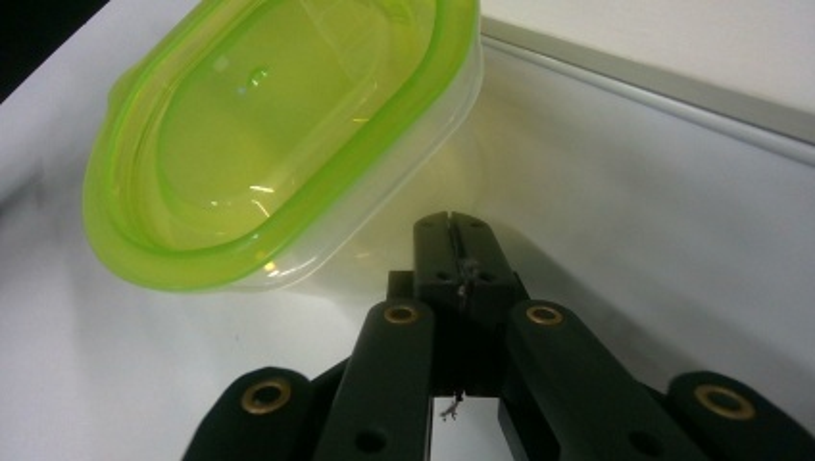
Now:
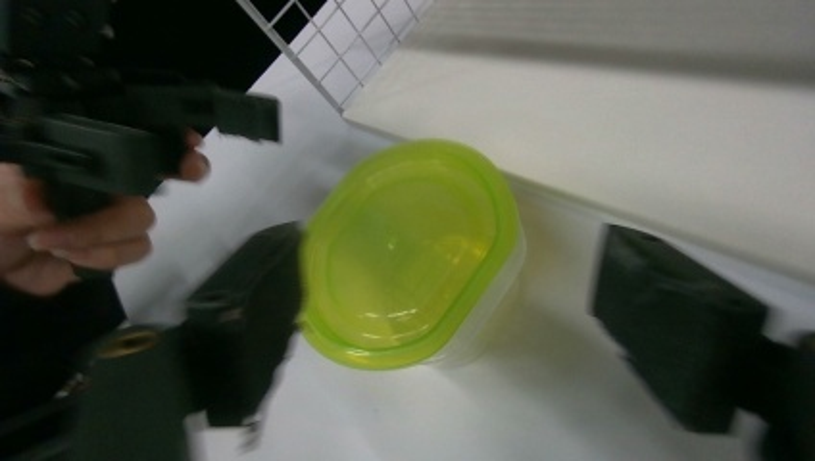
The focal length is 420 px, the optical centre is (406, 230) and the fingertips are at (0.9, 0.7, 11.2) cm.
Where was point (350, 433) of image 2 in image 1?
[200, 367]
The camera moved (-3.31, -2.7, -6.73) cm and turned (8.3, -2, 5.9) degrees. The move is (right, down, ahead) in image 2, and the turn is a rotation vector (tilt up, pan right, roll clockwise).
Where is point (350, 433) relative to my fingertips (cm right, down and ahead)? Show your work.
In image 1: (200, 367)
Lens distortion: small
Corrected for the turn = (200, 367) rotated by (-8.3, 2, -5.9) degrees = (224, 456)
Shift in x = 224 - 350 = -126 px
Pixels from centre = 224 - 406 = -182 px
Depth = (focal length * move right - pixels from centre * move ahead) / shift = (420 * (-3.31) - (-182) * (-6.73)) / (-126) = (-1390.2 - 1224.86) / (-126) = -2615.06 / (-126) = 20.8 cm
Right of the camera = (x - centre x) * depth / focal length = (350 - 406) * 20.8 / 420 = -2.8 cm
Down from the camera = (y - centre y) * depth / focal length = (433 - 230) * 20.8 / 420 = 10.1 cm
From the fingertips = (right, down, depth) - fingertips = (-2.8, 10.1, 20.8) - (0.9, 0.7, 11.2) = (-3.7, 9.4, 9.6) cm
Would the fingertips close on that exact spot? no
